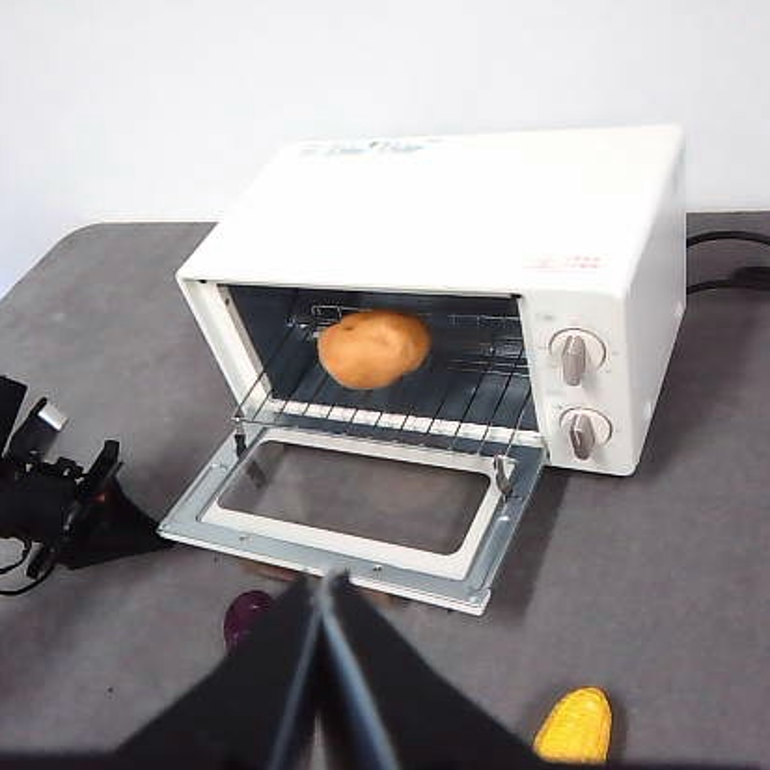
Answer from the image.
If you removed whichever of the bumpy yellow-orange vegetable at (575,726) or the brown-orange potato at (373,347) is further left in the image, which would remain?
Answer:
The bumpy yellow-orange vegetable
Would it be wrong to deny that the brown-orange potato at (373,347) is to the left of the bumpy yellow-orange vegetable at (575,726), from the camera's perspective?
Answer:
Yes
